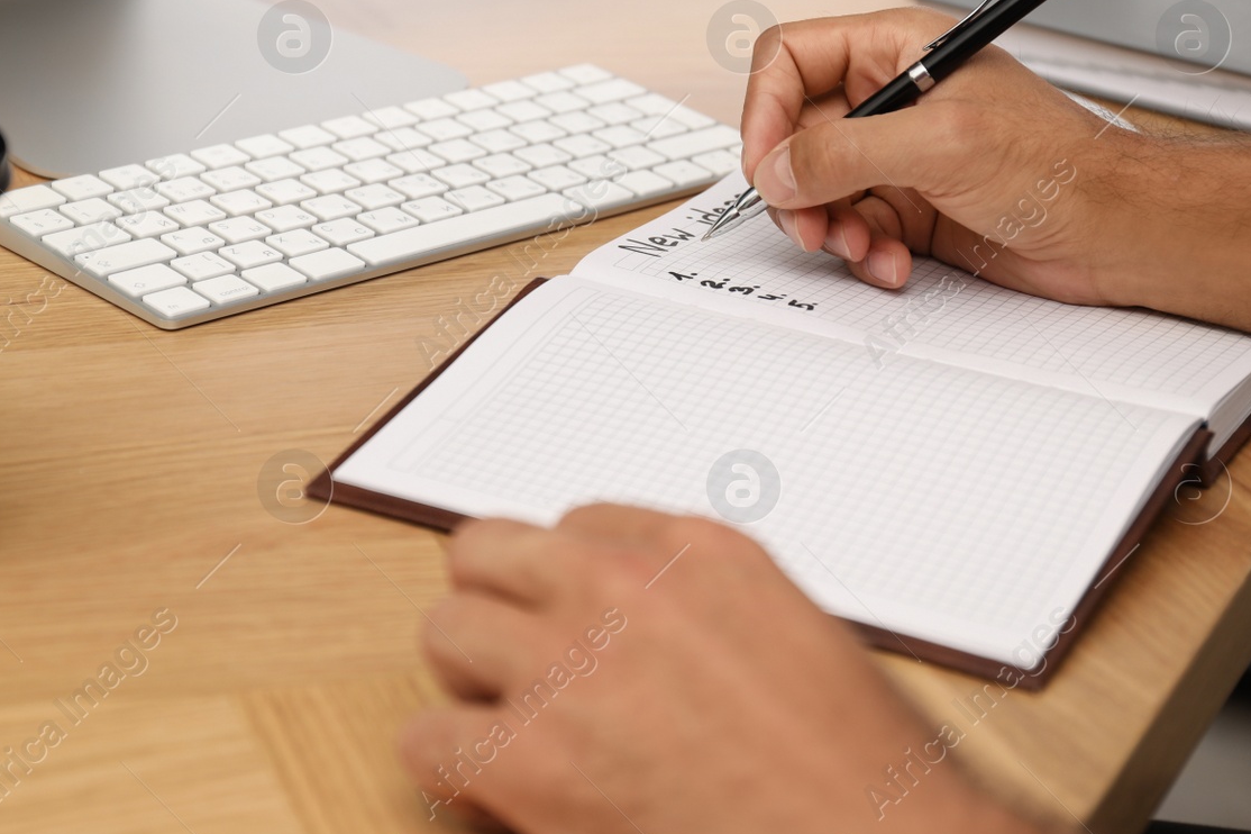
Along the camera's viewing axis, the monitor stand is 85.5 cm out.
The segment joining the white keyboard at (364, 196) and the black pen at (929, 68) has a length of 17.8 cm.
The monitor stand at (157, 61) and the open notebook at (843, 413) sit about 31.7 cm from each other.
